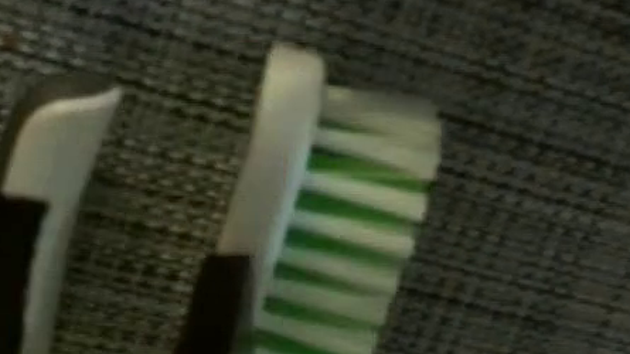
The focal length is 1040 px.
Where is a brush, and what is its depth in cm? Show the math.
Pixel: (350, 276)
Endpoints: (222, 227), (403, 275)
Size in the image = √((403 − 222)² + (275 − 227)²) = 187 px
Real size ≈ 3.3 cm
Distance from the camera = focal length × real size ÷ size in the image = 1040 × 3.3 ÷ 187 = 18.4 cm
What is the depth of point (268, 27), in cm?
18.1
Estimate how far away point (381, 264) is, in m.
0.178
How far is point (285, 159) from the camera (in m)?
0.168
